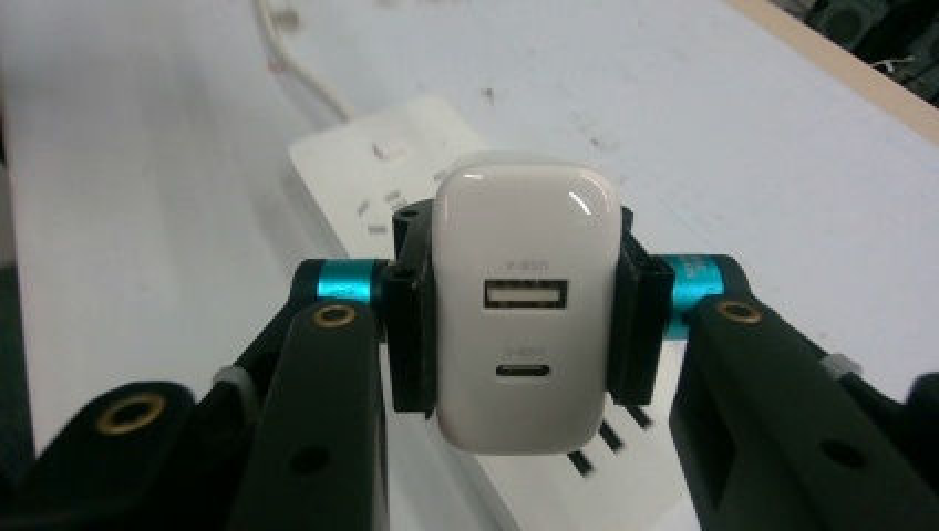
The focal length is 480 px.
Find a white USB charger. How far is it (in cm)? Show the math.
Position in the image: (523, 317)
Endpoints: (527, 164), (527, 454)
Apparent span = 454 - 164 = 290 px
Actual span: about 5.8 cm
Depth = focal length * actual span / apparent span = 480 * 5.8 / 290 = 9.6 cm
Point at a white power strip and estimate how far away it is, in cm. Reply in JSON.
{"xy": [364, 175], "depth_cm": 22.3}
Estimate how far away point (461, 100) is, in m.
0.304
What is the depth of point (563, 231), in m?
0.089
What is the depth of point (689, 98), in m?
0.323
